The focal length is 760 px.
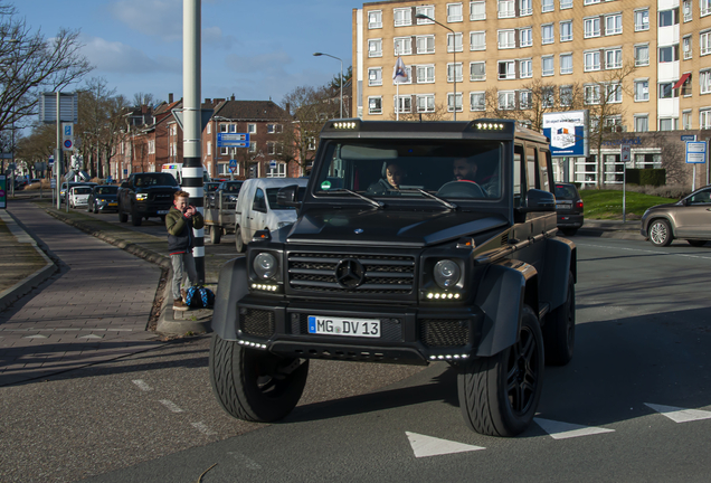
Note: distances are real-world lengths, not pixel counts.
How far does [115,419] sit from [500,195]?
10.3ft

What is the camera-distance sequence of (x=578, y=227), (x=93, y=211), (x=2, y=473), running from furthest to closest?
(x=93, y=211) > (x=578, y=227) > (x=2, y=473)

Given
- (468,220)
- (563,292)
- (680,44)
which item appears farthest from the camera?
(680,44)

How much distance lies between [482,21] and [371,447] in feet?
245

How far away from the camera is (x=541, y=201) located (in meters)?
5.39

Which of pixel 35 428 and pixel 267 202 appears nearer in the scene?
pixel 35 428

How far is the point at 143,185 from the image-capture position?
1236 inches

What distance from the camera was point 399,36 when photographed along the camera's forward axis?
77938mm

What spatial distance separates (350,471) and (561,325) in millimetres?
3063

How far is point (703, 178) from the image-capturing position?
173 feet

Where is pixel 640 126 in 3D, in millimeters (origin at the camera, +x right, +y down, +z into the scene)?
(24756, -9971, 65812)

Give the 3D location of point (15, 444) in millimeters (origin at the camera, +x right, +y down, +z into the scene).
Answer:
(-2127, 1268, 4727)

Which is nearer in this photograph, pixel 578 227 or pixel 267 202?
pixel 267 202

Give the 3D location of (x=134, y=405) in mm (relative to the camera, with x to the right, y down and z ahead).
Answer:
(-1640, 1216, 5617)

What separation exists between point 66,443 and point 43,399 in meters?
1.21

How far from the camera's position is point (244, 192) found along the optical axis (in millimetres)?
18406

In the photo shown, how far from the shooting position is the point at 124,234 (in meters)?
23.6

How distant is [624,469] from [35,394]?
4392 millimetres

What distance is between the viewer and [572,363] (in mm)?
6914

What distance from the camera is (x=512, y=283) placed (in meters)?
4.44

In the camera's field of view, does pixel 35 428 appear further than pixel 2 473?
Yes

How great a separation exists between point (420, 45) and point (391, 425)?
75544mm

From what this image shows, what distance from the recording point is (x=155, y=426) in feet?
16.7
